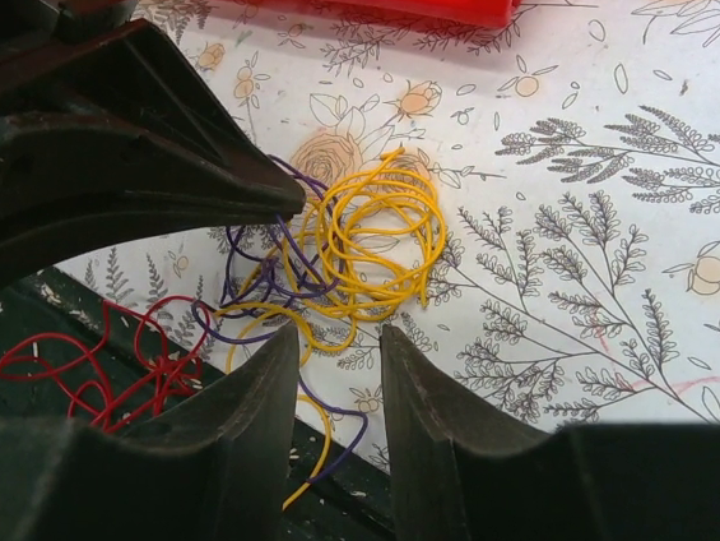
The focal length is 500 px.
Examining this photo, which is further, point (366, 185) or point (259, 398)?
point (366, 185)

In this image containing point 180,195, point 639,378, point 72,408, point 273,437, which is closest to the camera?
point 273,437

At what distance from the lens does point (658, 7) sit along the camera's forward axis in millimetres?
197

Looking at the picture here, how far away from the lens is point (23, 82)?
9.7 centimetres

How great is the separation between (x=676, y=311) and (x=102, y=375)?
0.274 metres

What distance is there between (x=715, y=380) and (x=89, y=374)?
11.57 inches

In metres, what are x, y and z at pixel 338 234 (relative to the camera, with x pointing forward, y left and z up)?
(0.225, 0.010, 0.016)

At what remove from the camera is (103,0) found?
0.131m

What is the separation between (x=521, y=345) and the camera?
18.8 centimetres

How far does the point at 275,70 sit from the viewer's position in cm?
27.0

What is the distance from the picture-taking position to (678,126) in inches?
7.25

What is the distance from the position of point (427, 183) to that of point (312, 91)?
0.279ft

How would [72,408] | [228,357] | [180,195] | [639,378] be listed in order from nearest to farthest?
[180,195] → [639,378] → [228,357] → [72,408]

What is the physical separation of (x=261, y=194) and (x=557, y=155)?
4.59 inches

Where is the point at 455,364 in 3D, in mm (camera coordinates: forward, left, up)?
(196, -37, -36)

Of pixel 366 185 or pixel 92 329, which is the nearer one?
pixel 366 185

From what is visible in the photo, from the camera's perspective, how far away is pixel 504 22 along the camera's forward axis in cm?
19.2

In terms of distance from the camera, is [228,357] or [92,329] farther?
[92,329]

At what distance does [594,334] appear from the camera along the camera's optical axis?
0.587ft

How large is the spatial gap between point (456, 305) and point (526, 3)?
0.447 ft

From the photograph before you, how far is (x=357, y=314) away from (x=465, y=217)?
0.061 meters

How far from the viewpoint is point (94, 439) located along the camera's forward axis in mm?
33

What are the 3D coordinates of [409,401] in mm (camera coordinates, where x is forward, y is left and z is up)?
(89, -9, -23)
